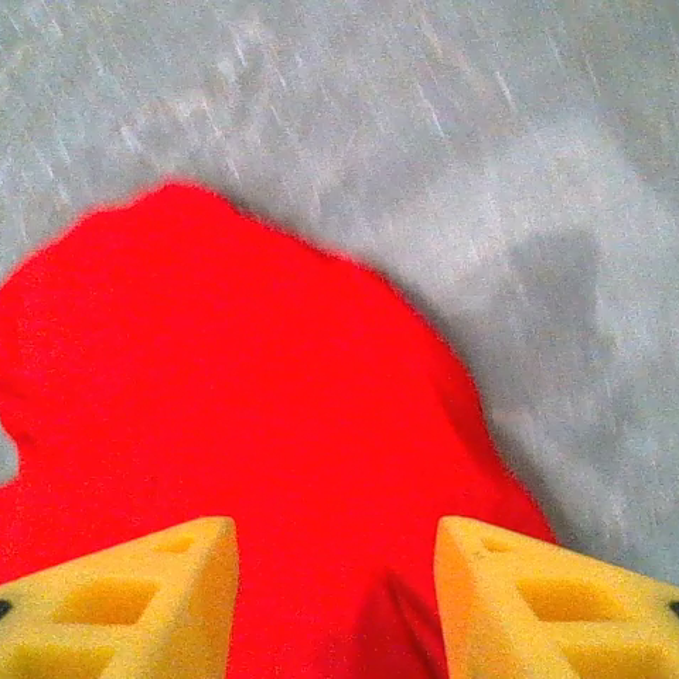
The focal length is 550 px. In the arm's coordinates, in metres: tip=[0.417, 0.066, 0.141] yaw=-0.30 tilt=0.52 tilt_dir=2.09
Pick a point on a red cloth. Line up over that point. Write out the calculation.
Red cloth: pixel (183, 364)
Spot straight below the gripper: (456, 404)
Offset right in the image ≈ -0.116 m
Offset up in the image ≈ 0.007 m
Image right, in the arm's axes = (cos(yaw), sin(yaw)) = (cos(-0.30), sin(-0.30)) = (0.955, -0.296)
Image up, in the arm's axes = (-sin(yaw), cos(yaw)) = (0.296, 0.955)
Move = offset right × image right + offset up × image up = -0.116 × (0.955, -0.296) + 0.007 × (0.296, 0.955) = (-0.109, 0.041) m
Goal = tip + move = (0.417, 0.066) + (-0.109, 0.041) = (0.308, 0.107) m
Distance to move = √((-0.109)² + 0.041²) = 0.116 m
Lined up before the move (within 0.02 m)? 0.116 ≥ 0.02, so no
